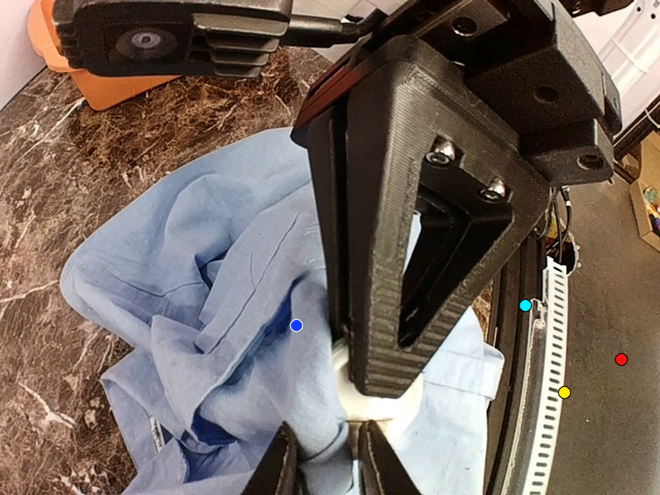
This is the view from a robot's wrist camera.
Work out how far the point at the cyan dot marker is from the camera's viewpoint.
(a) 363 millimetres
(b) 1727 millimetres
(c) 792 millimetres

(a)

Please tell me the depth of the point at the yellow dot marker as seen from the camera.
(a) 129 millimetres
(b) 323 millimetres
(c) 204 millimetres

(b)

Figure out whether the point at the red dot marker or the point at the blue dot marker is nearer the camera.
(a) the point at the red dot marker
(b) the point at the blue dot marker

(b)

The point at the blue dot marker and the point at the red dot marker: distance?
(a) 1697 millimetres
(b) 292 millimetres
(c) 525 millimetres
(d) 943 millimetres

(c)

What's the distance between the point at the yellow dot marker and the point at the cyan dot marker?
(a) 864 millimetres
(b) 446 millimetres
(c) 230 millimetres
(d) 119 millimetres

(d)

